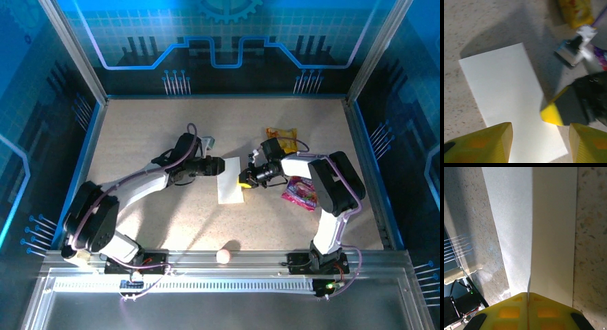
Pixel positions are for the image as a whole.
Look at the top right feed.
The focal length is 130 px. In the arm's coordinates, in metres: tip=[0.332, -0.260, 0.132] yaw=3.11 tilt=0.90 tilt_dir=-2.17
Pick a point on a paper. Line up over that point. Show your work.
Paper: at (505, 95)
Going straight down, the gripper lands at: (493, 121)
Offset right in the picture ≈ 0.014 m
Offset up in the picture ≈ 0.039 m
Picture right, in the arm's axes = (cos(yaw), sin(yaw)) = (cos(3.11), sin(3.11)) = (-1.000, 0.032)
Picture up, in the arm's axes = (-sin(yaw), cos(yaw)) = (-0.032, -1.000)
Move = offset right · picture right + offset up · picture up = 0.014 · (-1.000, 0.032) + 0.039 · (-0.032, -1.000) = (-0.015, -0.039) m
Target = tip + move = (0.332, -0.260) + (-0.015, -0.039) = (0.317, -0.299) m
Distance to move = √((-0.015)² + (-0.039)²) = 0.042 m
Lined up before moving (within 0.02 m)? 0.042 ≥ 0.02, so no
